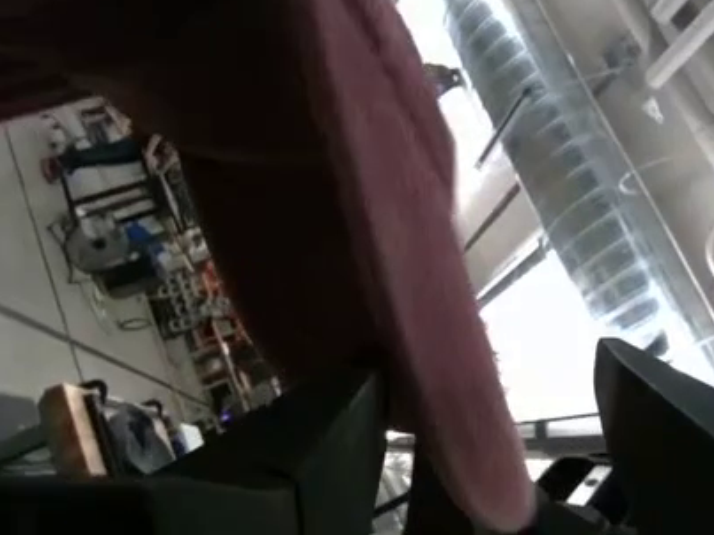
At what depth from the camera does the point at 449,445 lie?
10.8 centimetres

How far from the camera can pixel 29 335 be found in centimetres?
353.5

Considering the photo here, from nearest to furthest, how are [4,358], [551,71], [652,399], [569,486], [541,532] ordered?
1. [652,399]
2. [541,532]
3. [569,486]
4. [551,71]
5. [4,358]

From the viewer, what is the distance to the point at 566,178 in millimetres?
2299

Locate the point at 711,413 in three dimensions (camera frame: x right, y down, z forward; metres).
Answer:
(0.045, 0.019, 0.067)

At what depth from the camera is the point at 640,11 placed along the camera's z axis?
6.854 feet

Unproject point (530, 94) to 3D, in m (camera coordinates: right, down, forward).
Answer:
(0.734, -0.732, 2.347)

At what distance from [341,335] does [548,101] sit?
2394 millimetres

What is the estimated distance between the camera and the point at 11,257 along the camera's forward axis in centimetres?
368.6

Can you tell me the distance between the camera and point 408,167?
0.11 metres

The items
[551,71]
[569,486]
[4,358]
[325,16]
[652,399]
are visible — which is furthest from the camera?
[4,358]

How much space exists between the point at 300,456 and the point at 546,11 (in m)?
2.78

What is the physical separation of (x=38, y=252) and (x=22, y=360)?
39.81 inches

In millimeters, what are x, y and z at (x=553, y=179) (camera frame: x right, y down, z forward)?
(841, -376, 2363)

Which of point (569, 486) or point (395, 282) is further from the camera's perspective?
point (569, 486)

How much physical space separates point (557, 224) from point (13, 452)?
2020 mm

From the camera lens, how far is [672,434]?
2.75 inches

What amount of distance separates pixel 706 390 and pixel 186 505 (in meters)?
0.07

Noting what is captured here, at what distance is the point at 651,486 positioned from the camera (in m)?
0.08

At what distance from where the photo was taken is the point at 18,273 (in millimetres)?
3705

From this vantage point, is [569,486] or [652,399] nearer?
[652,399]

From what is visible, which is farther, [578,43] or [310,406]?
[578,43]

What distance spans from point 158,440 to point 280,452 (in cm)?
196.7
